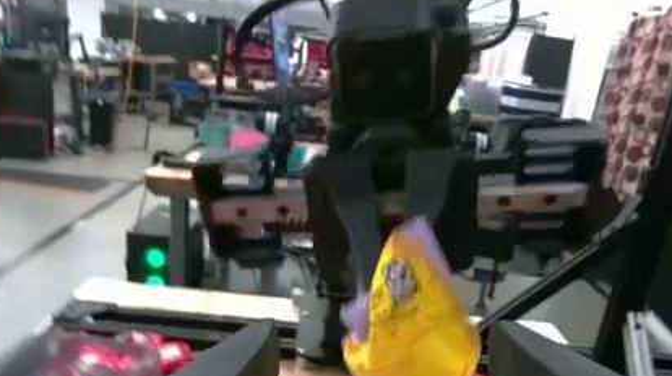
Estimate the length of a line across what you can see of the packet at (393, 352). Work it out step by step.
Real size ≈ 4.1 cm
Edge pixels: (350, 372), (470, 317)
Size in the image = √((470 - 350)² + (372 - 317)²) = 132 px
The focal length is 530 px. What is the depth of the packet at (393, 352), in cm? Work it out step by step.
Depth = focal length · real size / size in the image = 530 · 4.1 / 132 = 16.5 cm
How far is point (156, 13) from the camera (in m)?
4.902
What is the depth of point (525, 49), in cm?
409.0
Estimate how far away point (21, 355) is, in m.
0.555
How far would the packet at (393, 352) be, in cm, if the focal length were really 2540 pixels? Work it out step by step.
Depth = focal length · real size / size in the image = 2540 · 4.1 / 132 = 78.9 cm
